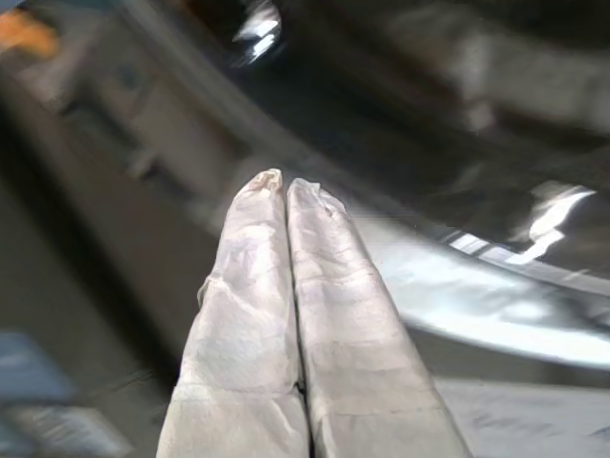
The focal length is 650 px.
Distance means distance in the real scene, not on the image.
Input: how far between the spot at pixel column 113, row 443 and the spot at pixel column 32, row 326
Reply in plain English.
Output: Taking depth into account, the spot at pixel column 113, row 443 and the spot at pixel column 32, row 326 are 170 millimeters apart.
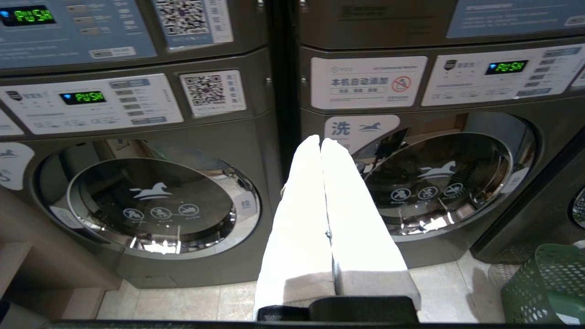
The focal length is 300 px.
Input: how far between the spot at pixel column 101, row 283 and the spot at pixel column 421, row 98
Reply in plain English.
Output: Taking depth into account, the spot at pixel column 101, row 283 and the spot at pixel column 421, row 98 are 1323 millimeters apart.
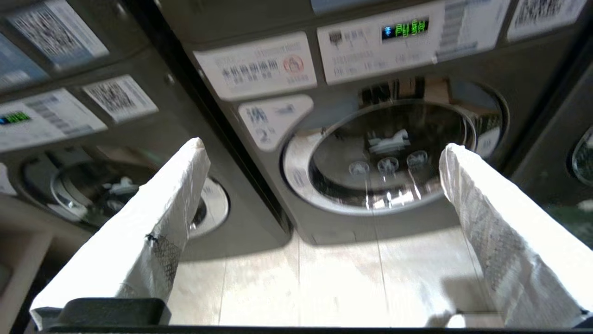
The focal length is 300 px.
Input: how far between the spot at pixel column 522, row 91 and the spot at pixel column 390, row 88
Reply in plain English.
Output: Taking depth into account, the spot at pixel column 522, row 91 and the spot at pixel column 390, row 88 are 279 millimeters apart.
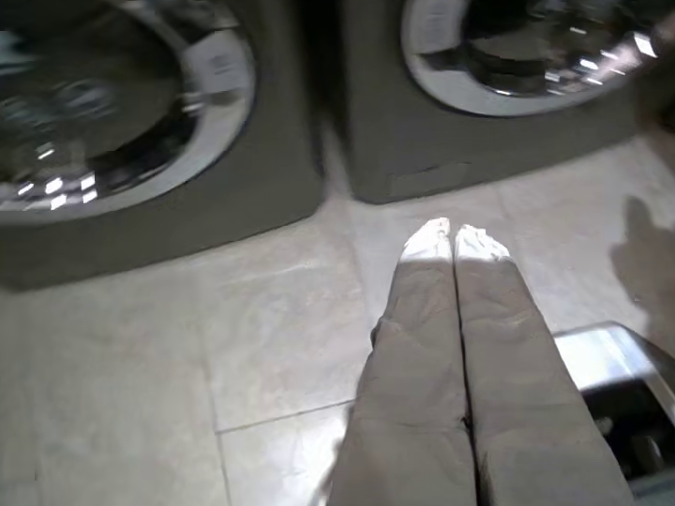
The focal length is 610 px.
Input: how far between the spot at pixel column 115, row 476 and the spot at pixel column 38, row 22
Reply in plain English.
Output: Taking depth into account, the spot at pixel column 115, row 476 and the spot at pixel column 38, row 22 are 833 millimeters apart.
